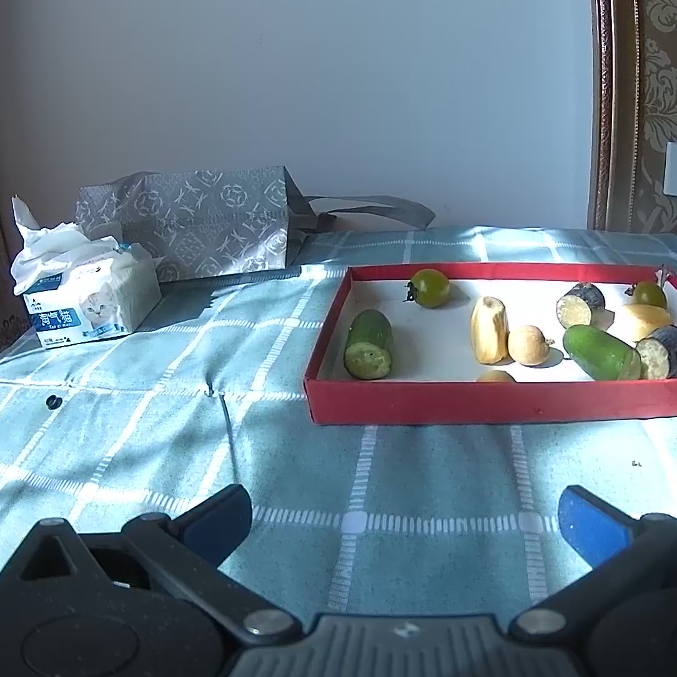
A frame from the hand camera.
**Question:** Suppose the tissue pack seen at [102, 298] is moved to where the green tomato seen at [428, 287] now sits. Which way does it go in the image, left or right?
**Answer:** Right.

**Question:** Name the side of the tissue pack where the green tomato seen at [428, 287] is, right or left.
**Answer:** Right.

